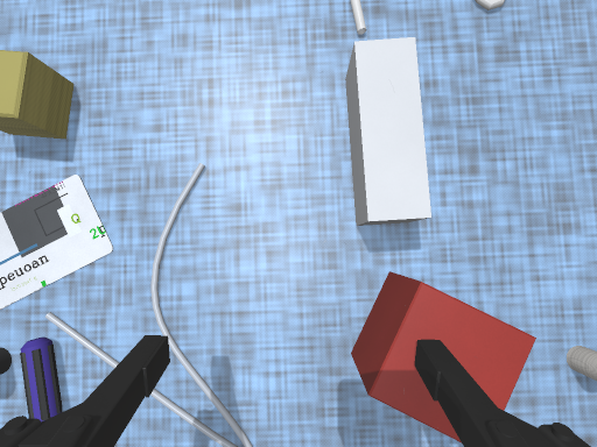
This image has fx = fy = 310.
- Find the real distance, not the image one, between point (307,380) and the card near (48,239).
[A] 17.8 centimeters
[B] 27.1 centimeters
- [A] 17.8 centimeters
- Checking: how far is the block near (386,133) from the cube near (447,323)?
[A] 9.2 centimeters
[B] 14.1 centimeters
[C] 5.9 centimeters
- [A] 9.2 centimeters
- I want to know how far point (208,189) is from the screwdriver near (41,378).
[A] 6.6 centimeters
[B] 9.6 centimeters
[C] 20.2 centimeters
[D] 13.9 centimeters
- [D] 13.9 centimeters
